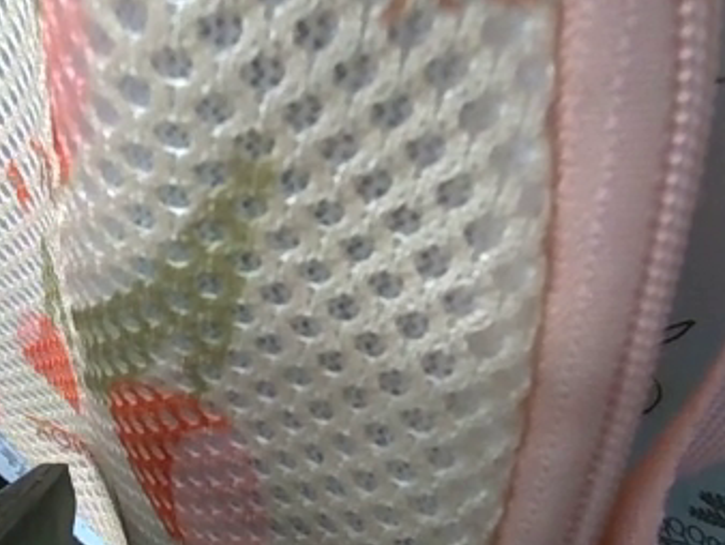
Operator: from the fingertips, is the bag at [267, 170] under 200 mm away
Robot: yes
